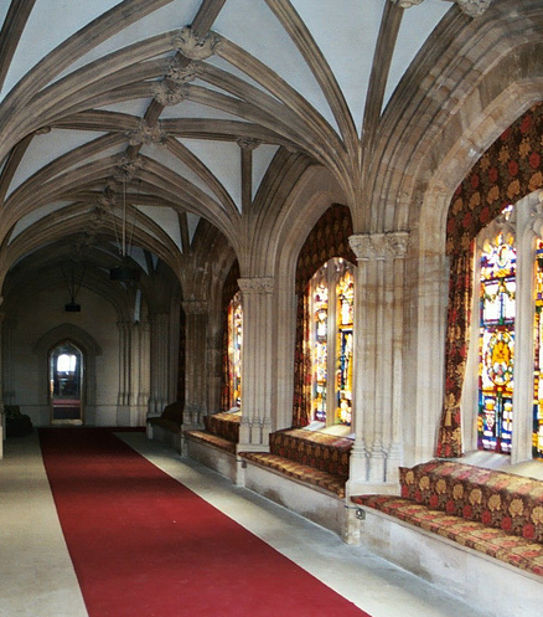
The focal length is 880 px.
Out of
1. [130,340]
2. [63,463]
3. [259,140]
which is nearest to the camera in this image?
[259,140]

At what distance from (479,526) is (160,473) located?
860 centimetres

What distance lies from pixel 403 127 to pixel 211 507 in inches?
221

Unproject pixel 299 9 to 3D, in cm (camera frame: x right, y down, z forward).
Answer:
(26, -280, 816)

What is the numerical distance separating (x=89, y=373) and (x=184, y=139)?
50.5ft

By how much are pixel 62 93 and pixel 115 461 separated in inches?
373

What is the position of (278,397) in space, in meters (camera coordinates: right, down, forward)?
(0.10, 1.33, 13.13)

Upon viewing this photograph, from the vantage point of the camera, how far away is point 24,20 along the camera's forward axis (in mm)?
7808

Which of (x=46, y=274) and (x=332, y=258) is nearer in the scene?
(x=332, y=258)

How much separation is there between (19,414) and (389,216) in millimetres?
16573

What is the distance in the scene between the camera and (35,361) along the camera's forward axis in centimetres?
2634

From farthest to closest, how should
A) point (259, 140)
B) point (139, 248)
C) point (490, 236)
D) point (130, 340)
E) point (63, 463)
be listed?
point (130, 340)
point (139, 248)
point (63, 463)
point (259, 140)
point (490, 236)

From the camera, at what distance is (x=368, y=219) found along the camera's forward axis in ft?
30.5

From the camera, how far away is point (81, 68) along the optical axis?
9022mm

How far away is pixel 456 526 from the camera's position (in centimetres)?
741

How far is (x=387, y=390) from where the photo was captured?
919 cm

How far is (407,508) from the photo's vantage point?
8.31 metres

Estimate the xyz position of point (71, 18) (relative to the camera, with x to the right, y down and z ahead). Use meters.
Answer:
(-1.87, -2.71, 8.14)

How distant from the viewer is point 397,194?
908 cm

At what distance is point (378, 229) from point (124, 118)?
422 centimetres

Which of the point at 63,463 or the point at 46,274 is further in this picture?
the point at 46,274

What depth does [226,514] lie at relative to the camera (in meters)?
11.0

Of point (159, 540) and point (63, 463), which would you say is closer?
point (159, 540)
